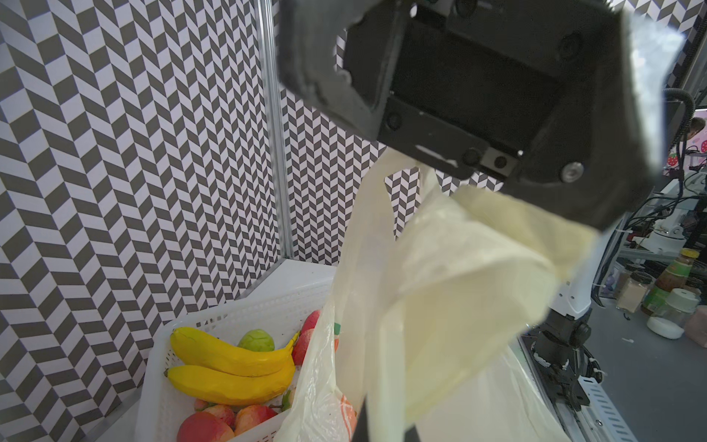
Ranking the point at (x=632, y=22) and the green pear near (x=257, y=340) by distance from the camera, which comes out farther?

The green pear near (x=257, y=340).

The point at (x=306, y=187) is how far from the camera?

About 32.7 in.

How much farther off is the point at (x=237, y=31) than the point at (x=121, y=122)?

About 8.0 in.

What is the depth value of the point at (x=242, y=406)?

About 15.0 in.

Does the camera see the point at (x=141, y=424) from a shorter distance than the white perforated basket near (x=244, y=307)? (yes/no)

Yes.

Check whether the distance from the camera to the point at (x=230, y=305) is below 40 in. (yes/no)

Yes.

